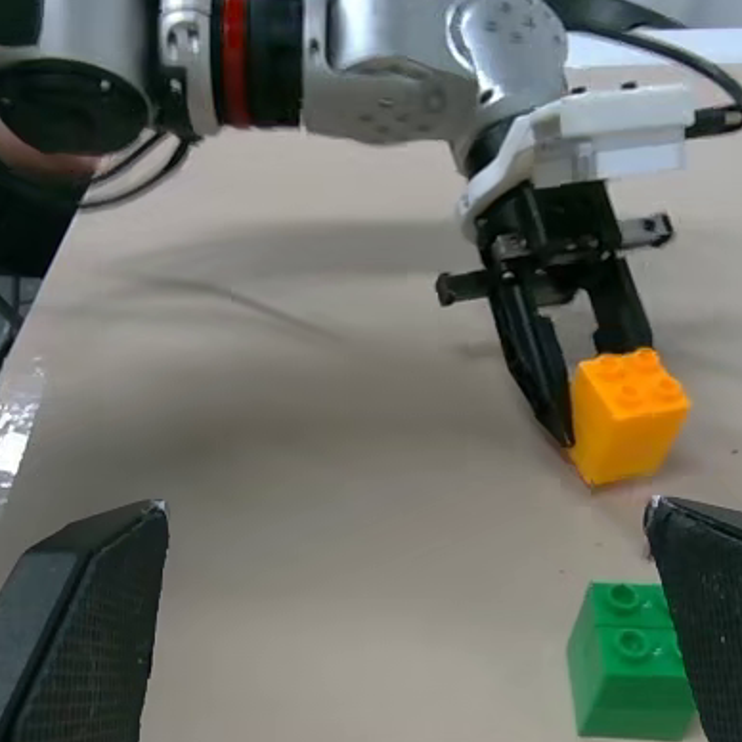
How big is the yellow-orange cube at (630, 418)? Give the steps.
True size ≈ 4.6 cm
Opposite edges: (630, 354), (630, 477)
Size in the image = 477 − 354 = 123 px
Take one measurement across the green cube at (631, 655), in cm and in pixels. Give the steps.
True size ≈ 4.5 cm
Opposite edges: (631, 584), (631, 737)
Size in the image = 737 − 584 = 153 px
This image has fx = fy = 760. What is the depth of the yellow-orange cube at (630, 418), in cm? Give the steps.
Depth = focal length × true size / size in the image = 760 × 4.6 / 123 = 28.4 cm
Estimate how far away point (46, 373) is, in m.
0.35
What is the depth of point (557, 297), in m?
0.32
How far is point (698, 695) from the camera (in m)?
0.09
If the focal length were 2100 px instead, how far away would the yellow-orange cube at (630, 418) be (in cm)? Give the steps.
Depth = focal length × true size / size in the image = 2100 × 4.6 / 123 = 78.5 cm
